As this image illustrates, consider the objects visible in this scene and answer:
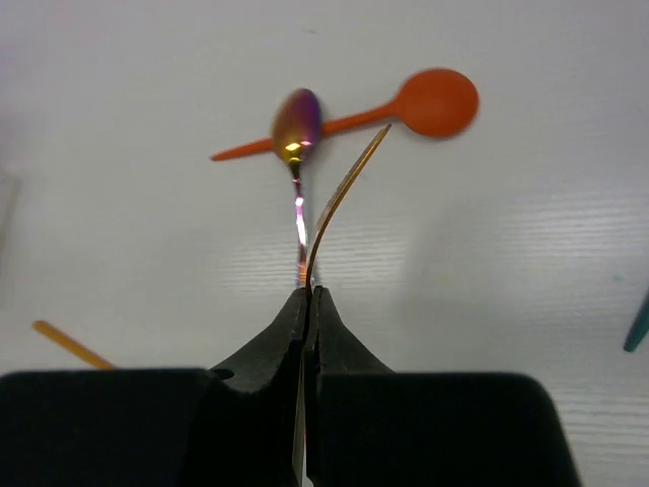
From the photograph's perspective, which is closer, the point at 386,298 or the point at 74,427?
the point at 74,427

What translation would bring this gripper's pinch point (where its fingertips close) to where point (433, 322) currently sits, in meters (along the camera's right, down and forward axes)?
(0.065, 0.023, 0.073)

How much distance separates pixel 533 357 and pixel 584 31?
6.76 inches

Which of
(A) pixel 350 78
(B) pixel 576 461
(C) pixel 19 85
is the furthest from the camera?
(C) pixel 19 85

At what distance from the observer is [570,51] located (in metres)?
0.209

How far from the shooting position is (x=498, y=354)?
8.27 inches

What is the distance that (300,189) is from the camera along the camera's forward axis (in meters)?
0.247

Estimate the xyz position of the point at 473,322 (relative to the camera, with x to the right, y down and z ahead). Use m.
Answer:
(0.079, 0.041, 0.215)

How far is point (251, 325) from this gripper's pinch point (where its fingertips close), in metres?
0.123

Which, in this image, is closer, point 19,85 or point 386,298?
point 386,298

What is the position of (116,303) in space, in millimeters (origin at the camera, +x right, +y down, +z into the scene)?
(-158, 43, 300)

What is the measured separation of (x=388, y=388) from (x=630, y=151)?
227mm

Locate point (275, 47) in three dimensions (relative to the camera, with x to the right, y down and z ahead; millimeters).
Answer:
(-35, -135, 270)

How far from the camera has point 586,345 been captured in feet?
0.646

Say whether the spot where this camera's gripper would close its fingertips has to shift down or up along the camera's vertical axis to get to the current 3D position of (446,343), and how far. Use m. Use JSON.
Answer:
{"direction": "down", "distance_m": 0.034}

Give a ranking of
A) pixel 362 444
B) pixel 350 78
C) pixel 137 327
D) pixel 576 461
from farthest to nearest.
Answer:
pixel 137 327, pixel 350 78, pixel 576 461, pixel 362 444

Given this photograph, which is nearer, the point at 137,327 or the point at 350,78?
the point at 350,78

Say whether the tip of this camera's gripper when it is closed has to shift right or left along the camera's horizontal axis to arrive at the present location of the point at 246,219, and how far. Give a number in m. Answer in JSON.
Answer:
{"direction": "left", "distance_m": 0.048}

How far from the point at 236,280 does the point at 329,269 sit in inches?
2.57

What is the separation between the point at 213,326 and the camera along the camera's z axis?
0.270 meters

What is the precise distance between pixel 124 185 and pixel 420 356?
249 millimetres

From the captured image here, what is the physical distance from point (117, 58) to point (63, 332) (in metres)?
0.224

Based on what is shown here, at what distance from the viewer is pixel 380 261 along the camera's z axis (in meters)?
0.235

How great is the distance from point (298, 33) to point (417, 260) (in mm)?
169

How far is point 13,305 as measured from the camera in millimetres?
338

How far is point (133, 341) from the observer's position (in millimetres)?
292

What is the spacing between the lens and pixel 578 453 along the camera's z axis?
19.5cm
